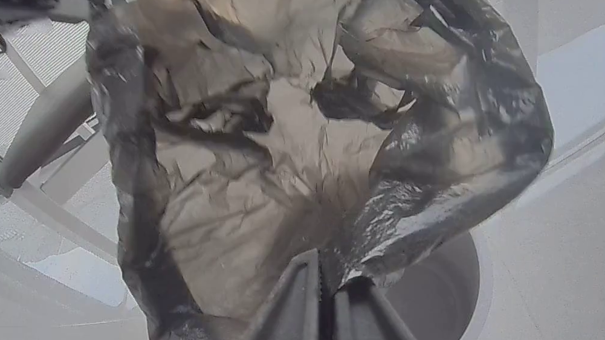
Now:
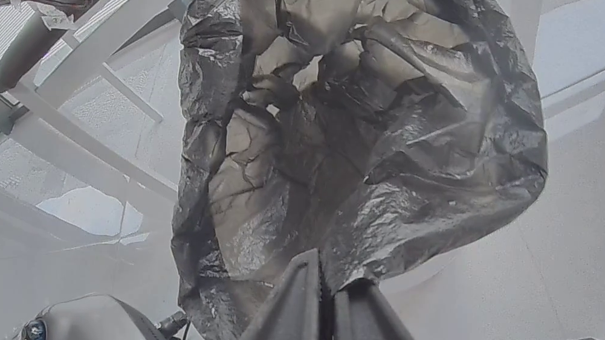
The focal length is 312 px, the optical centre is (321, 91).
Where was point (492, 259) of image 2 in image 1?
[501, 338]
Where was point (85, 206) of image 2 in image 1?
[87, 281]
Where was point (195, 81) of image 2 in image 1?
moved
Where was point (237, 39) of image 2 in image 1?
moved
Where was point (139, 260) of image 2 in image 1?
out of view
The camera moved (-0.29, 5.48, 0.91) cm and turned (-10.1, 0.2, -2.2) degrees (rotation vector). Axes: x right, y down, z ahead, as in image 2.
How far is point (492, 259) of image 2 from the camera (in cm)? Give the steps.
Match in image 1: (501, 338)
Lens distortion: too large to triangulate
Depth by eye: about 36.7 cm
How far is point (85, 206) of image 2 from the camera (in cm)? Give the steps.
Match in image 1: (87, 281)
Lens distortion: too large to triangulate
Depth by eye: about 73.4 cm
